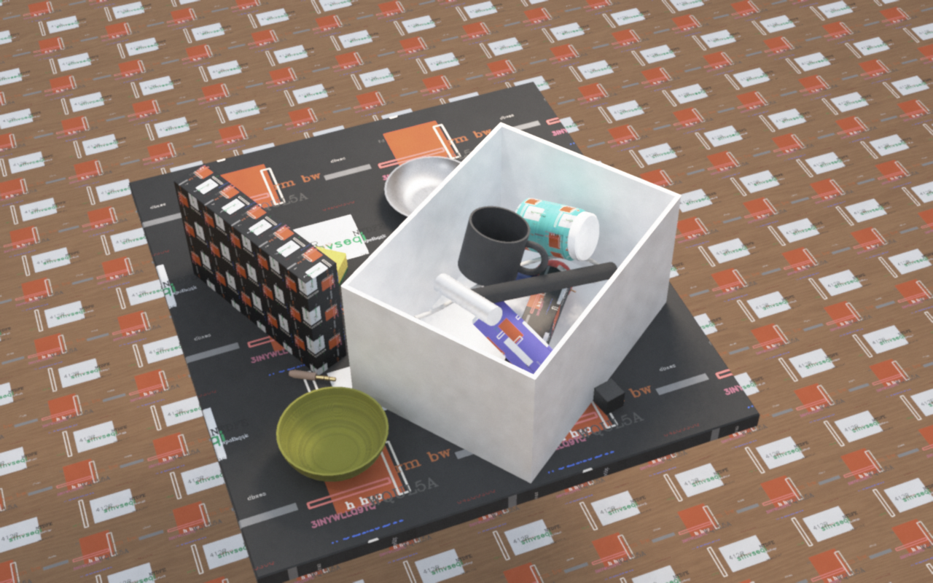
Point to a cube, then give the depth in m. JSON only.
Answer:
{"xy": [609, 396], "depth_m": 1.933}

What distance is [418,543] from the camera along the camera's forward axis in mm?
2829

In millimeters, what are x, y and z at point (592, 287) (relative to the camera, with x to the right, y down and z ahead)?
(195, -6, 2118)

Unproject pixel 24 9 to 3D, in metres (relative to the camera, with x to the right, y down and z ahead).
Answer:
(-1.332, -0.851, 4.144)

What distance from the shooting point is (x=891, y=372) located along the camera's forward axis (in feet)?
10.27

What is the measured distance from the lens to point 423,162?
2.29 meters

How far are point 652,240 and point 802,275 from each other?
60.74 inches

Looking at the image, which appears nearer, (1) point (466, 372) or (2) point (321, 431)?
(1) point (466, 372)

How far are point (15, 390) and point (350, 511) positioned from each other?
154.7cm

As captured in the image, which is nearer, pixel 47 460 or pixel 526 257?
pixel 526 257

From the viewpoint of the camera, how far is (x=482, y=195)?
6.851 ft

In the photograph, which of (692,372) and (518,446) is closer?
(518,446)

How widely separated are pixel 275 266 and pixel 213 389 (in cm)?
22.1

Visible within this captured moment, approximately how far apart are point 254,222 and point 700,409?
0.69 m

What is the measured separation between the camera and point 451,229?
2041mm

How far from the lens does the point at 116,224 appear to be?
11.460 feet

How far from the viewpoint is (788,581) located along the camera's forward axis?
275.8cm

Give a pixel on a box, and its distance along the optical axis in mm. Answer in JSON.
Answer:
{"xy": [262, 268], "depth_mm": 1941}

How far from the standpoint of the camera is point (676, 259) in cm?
338.6
